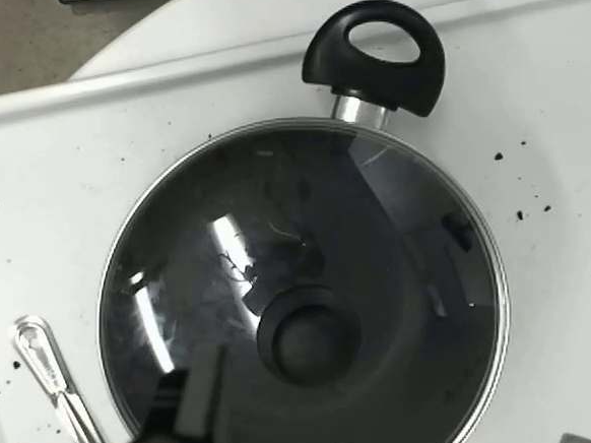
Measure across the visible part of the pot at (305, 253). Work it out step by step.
Actual size ≈ 24.1 cm
Opposite edges: (203, 144), (470, 430)
Apparent size = sqrt((470 - 203)^2 + (430 - 144)^2) = 391 px
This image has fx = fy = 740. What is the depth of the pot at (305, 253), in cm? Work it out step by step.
Distance from the camera = focal length * actual size / apparent size = 740 * 24.1 / 391 = 45.6 cm
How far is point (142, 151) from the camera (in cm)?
54.9
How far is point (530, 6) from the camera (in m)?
0.53
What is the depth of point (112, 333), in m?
0.46
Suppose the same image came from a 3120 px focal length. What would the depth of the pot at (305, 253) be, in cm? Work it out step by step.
Distance from the camera = focal length * actual size / apparent size = 3120 * 24.1 / 391 = 192.3 cm
